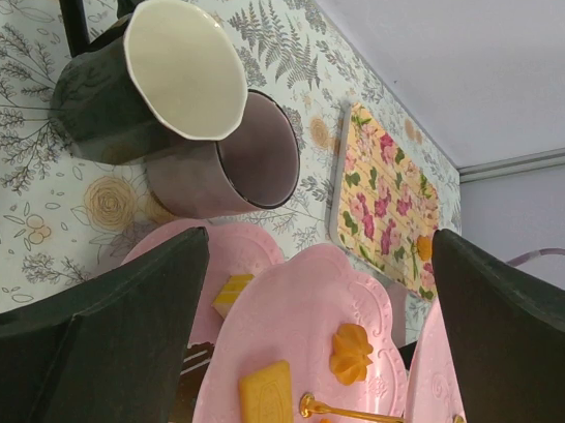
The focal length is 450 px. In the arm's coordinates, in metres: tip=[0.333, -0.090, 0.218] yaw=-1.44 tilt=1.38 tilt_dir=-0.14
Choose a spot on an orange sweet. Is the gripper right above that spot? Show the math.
Orange sweet: at (351, 360)
Where the gripper would land: (36, 284)
Error right in the image ≈ 0.167 m
Error up in the image ≈ -0.042 m
Image right, in the arm's axes = (cos(yaw), sin(yaw)) = (cos(-1.44), sin(-1.44)) = (0.130, -0.991)
Image up, in the arm's axes = (-sin(yaw), cos(yaw)) = (0.991, 0.130)
Move = error right × image right + error up × image up = 0.167 × (0.130, -0.991) + (-0.042) × (0.991, 0.130) = (-0.020, -0.171) m
Target = tip + move = (0.333, -0.090) + (-0.020, -0.171) = (0.313, -0.261) m
Distance to move = √((-0.020)² + (-0.171)²) = 0.172 m
Lined up (within 0.02 m)? 0.172 ≥ 0.02, so no
